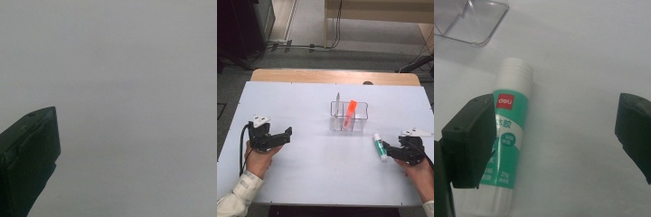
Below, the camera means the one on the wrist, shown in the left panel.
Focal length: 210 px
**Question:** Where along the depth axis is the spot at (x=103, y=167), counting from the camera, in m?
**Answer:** Approximately 0.158 m.

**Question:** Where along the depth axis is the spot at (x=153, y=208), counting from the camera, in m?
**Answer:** Approximately 0.143 m.

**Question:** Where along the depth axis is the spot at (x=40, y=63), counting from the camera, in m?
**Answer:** Approximately 0.211 m.

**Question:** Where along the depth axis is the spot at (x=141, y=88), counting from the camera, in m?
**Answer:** Approximately 0.204 m.

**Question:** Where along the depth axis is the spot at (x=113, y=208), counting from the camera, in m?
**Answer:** Approximately 0.142 m.

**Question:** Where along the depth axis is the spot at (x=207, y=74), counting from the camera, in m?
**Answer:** Approximately 0.223 m.

